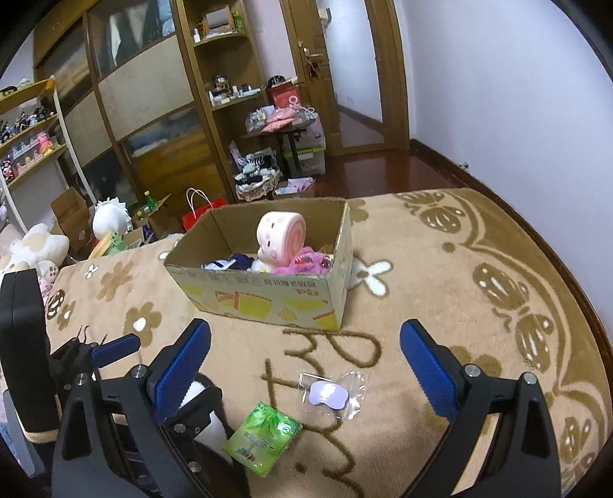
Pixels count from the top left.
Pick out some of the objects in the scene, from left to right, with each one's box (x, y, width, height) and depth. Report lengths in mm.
- white plush toy: [92, 198, 40, 43]; 860 mm
- brown cardboard box: [133, 195, 51, 44]; 1141 mm
- cardboard box: [164, 198, 189, 133]; 257 mm
- red paper bag: [182, 188, 46, 43]; 972 mm
- green packet: [223, 402, 79, 75]; 184 mm
- pink plush roll: [256, 211, 50, 56]; 304 mm
- pink plush toy: [270, 247, 62, 28]; 253 mm
- purple item in plastic bag: [309, 381, 40, 29]; 221 mm

